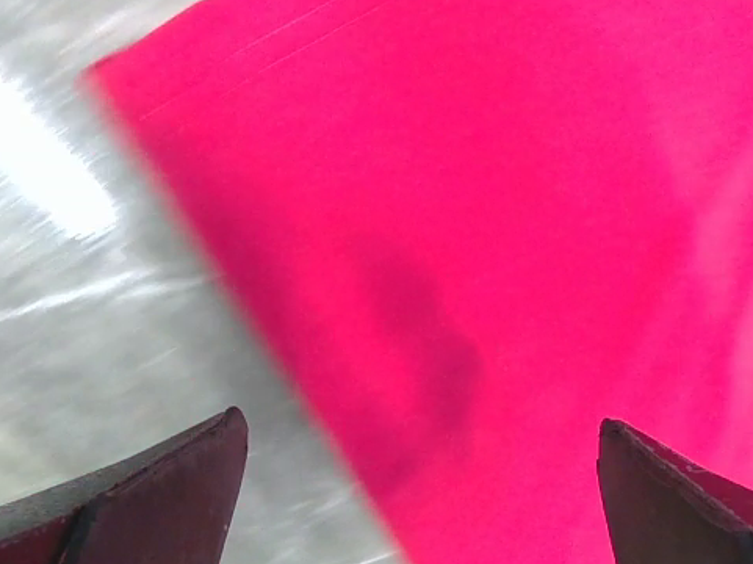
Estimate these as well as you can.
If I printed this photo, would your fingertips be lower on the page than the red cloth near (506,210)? Yes.
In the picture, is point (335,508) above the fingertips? No.
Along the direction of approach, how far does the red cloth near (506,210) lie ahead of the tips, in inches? About 3.4 in.
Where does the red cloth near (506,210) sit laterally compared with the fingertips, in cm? Close to 2.5 cm to the right.
